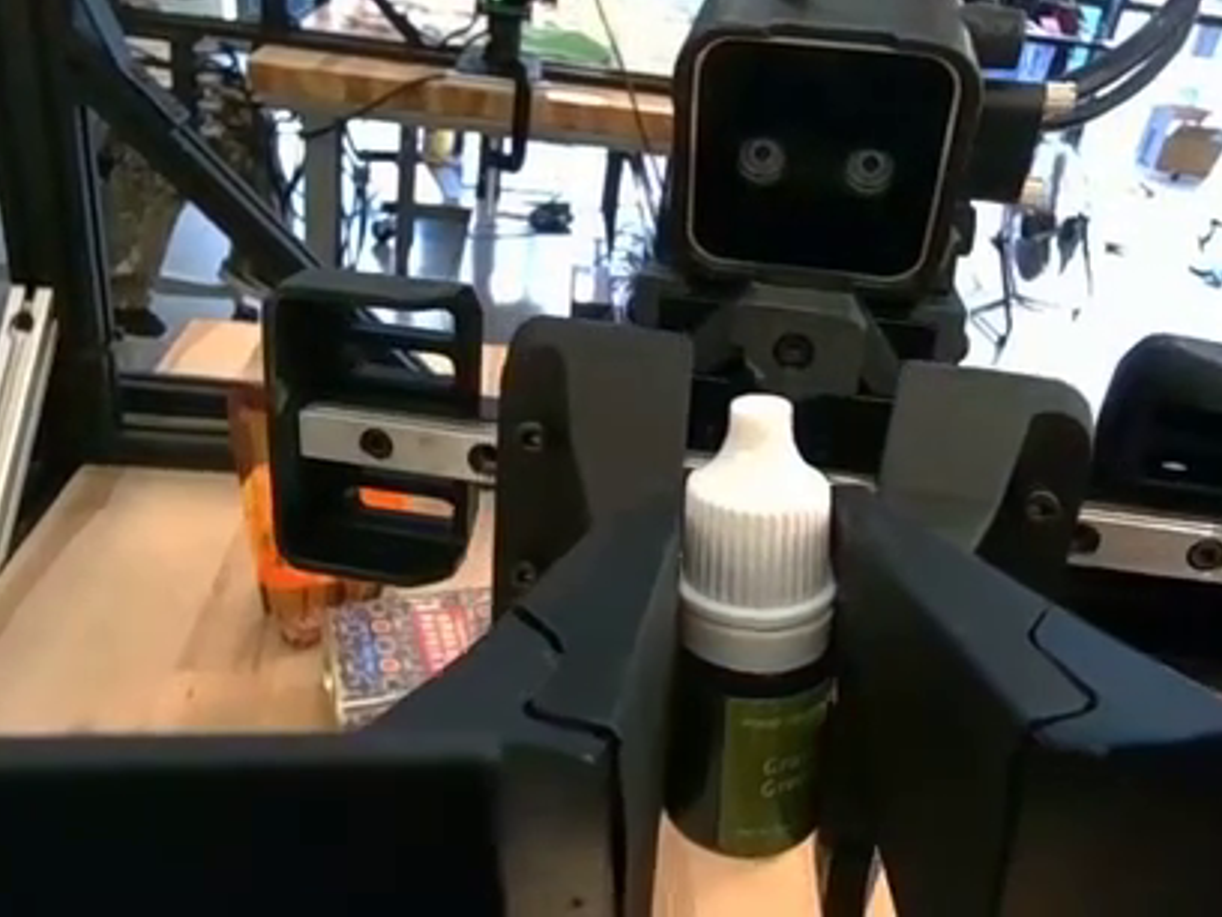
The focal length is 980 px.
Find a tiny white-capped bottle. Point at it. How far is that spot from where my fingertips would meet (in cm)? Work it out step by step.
Where the fingertips would meet: pixel (773, 539), depth ≈ 10.9 cm
Tiny white-capped bottle: pixel (759, 585), depth ≈ 9.0 cm
Forward = object depth - fingertip depth = 9.0 - 10.9 = -1.9 cm
Right of the fingertips ≈ -0.3 cm
Down from the fingertips ≈ 0.1 cm
Distance = sqrt(forward^2 + right^2 + down^2) = sqrt((-1.9)^2 + (-0.3)^2 + 0.1^2) = 1.9 cm
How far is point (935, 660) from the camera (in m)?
0.073
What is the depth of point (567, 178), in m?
3.124
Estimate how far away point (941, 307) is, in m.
0.174
